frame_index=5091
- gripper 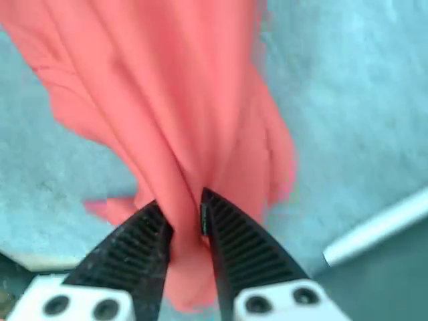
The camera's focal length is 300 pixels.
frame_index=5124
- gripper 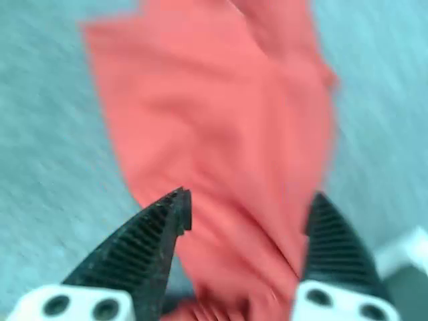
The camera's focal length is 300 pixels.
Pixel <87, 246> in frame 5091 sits two hundred thirty-eight millimetres from the camera.
